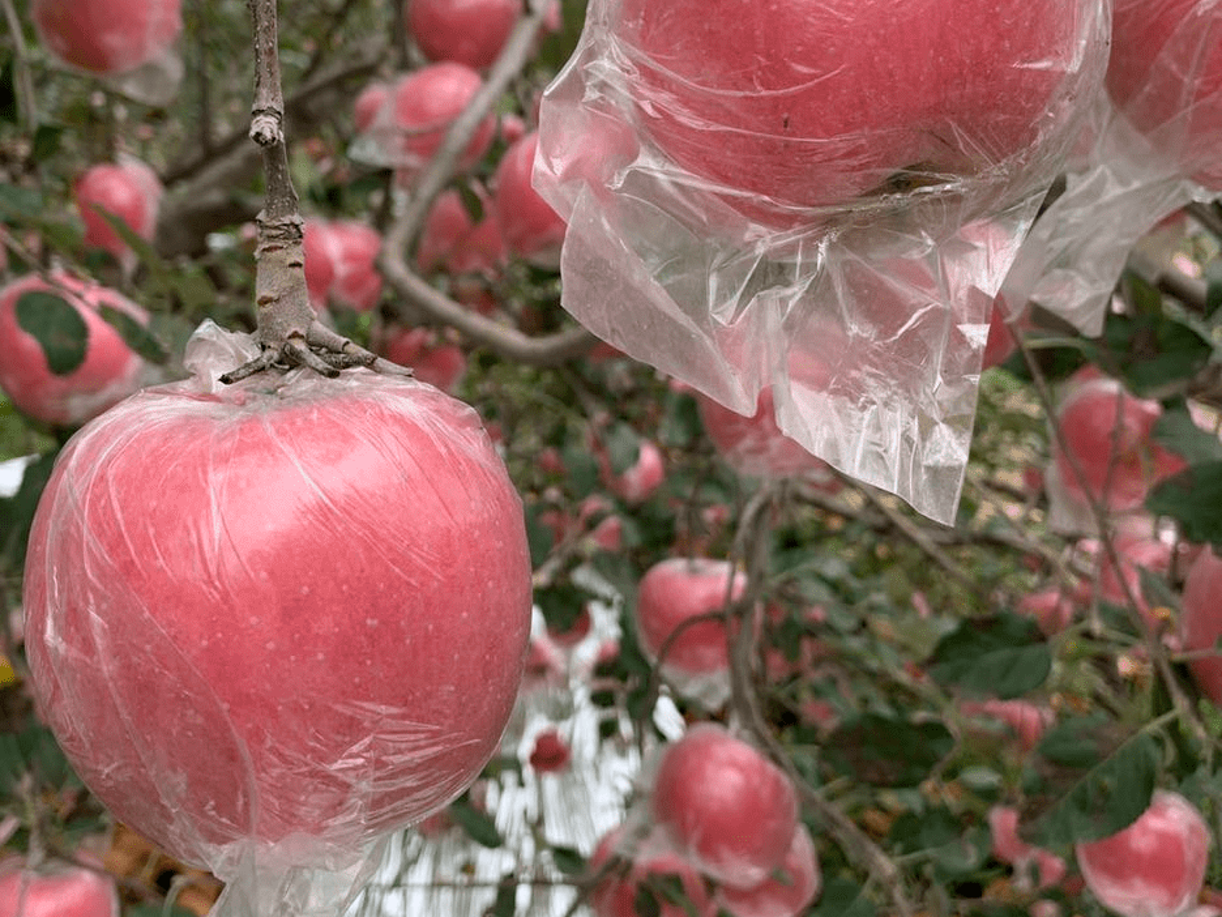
[request] how far is the apple leaf located at 54,328 from the green leaf located at 992,656 in real life
No need to be exact.
[reply] 55cm
[request] Which is farther away in this picture, the apple leaf located at 54,328 or the spot at pixel 867,239?
[reply] the apple leaf located at 54,328
[request] How far does the green leaf located at 992,656 lie from the point of view of this shot? No need to be exact.
[reply] 90cm
[request] is the spot at pixel 686,810 closer than 200cm to the camera
[reply] yes
